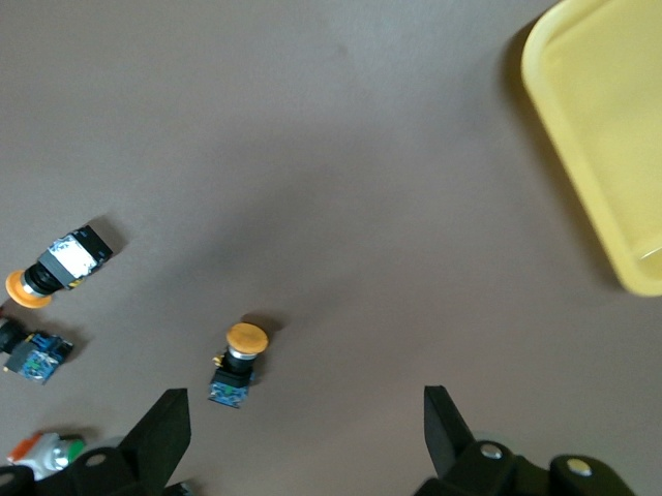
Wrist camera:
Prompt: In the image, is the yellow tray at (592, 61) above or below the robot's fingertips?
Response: above

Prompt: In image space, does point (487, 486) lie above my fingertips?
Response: no

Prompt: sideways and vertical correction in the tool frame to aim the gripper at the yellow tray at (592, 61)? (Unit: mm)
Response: 215 mm right; 189 mm up

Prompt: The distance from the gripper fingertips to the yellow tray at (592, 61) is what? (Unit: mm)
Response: about 332 mm

